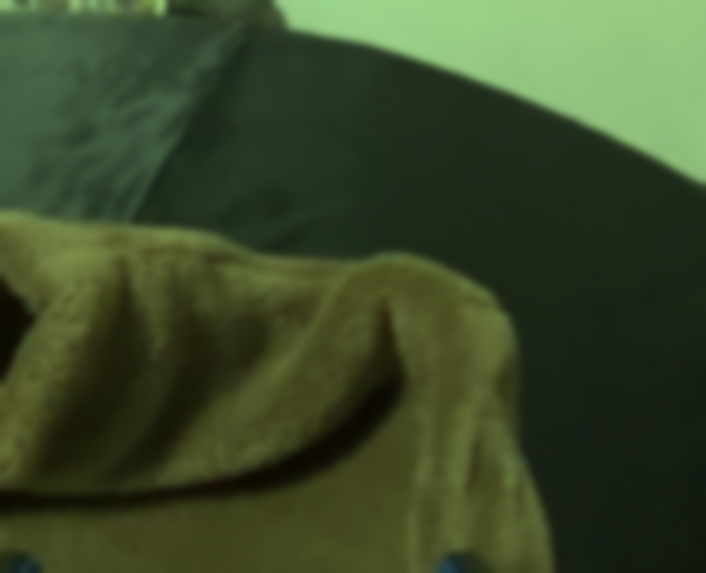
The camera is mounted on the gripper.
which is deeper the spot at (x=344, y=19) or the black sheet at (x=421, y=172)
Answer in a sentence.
The spot at (x=344, y=19) is more distant.

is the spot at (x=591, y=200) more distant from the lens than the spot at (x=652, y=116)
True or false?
False.

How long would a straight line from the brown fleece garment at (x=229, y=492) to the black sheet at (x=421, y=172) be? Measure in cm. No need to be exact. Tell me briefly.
About 20 cm, straight-line.

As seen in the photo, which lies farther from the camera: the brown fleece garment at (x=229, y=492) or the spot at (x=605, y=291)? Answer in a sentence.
The spot at (x=605, y=291), it's more distant.

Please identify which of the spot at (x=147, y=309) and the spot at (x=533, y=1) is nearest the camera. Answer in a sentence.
Pretty sure it's the spot at (x=147, y=309).

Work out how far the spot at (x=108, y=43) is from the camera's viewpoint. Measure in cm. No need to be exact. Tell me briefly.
33 cm, roughly.

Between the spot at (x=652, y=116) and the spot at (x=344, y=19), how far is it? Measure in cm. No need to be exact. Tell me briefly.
Close to 47 cm.

